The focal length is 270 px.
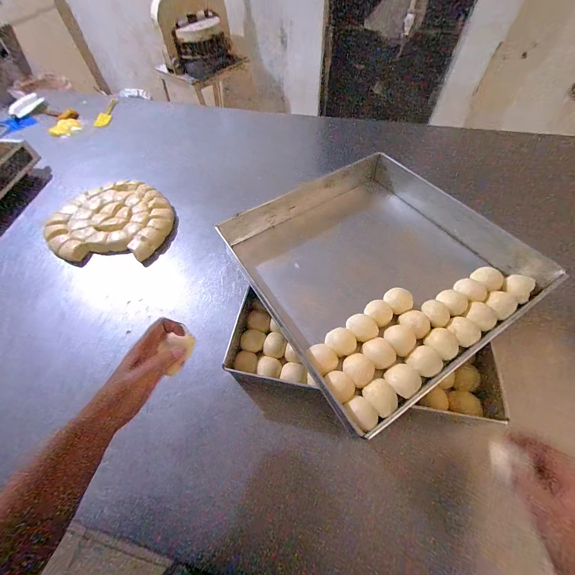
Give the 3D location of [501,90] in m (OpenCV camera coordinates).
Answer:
(1.365, -1.256, 1.710)

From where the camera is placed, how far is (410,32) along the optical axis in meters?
1.581

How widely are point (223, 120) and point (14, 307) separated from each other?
124.2cm

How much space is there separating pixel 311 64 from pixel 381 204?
68.87 inches

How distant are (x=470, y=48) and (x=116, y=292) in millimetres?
2206

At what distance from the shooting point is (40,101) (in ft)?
3.456

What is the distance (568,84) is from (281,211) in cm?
222.1

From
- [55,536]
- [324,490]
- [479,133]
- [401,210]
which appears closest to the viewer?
[55,536]

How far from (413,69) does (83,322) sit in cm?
220.7

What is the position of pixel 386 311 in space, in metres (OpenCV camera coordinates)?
(0.158, 0.038, 0.428)

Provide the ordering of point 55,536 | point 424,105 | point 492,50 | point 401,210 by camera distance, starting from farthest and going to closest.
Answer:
point 424,105, point 492,50, point 401,210, point 55,536

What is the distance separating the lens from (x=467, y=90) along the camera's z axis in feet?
5.414

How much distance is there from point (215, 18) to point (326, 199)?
5.669 ft

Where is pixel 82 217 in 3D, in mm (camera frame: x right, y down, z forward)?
(-505, -172, 662)

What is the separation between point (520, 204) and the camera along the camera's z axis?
0.826m

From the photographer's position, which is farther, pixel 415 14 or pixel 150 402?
pixel 415 14

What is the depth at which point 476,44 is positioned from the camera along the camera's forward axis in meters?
1.529

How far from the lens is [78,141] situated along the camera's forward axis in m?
0.936

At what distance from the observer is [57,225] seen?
25.00 inches

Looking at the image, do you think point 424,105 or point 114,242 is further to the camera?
point 424,105

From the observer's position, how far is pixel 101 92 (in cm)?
209.3

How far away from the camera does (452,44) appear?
62.08 inches

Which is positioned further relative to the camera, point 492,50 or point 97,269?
point 492,50
